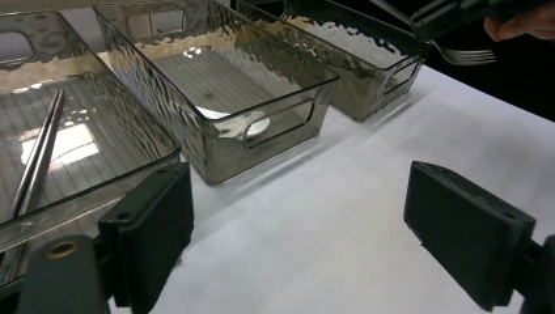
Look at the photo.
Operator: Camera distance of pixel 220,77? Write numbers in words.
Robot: thirty-nine centimetres
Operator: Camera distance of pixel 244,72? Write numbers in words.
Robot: forty-one centimetres
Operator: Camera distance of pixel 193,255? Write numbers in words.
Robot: twenty-one centimetres
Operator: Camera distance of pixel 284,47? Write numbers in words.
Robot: thirty-two centimetres
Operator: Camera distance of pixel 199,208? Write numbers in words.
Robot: twenty-four centimetres
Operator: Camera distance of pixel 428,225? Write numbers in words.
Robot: eight centimetres
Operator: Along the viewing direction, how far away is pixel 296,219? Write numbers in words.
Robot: twenty-four centimetres
